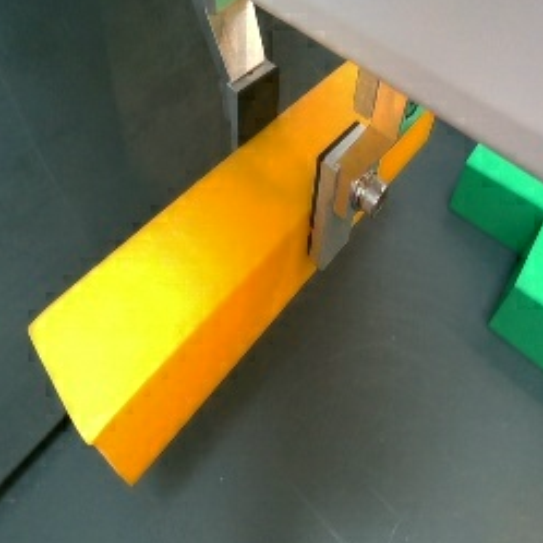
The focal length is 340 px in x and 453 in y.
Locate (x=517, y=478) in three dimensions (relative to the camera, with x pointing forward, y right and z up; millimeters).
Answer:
(157, 114, -72)

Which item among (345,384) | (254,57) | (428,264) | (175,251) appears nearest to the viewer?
(175,251)

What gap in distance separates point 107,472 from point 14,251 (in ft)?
0.292

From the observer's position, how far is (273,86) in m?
0.153

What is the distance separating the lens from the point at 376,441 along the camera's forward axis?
0.166 metres

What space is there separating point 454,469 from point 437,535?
2.5cm

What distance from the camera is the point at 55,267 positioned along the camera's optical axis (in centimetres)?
16.4

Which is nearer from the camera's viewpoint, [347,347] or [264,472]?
[264,472]

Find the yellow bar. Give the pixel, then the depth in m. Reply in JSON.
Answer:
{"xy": [212, 280], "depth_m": 0.119}

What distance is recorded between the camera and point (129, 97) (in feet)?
0.606

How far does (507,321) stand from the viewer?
0.185 metres

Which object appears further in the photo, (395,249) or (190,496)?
(395,249)

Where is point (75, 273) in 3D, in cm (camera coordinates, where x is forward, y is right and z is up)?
(16.8, -9.8, -0.1)

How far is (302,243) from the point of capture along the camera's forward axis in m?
0.145

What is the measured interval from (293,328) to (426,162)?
15.6 centimetres

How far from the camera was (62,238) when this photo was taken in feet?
0.542

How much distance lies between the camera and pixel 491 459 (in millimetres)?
161

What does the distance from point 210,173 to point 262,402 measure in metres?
0.090
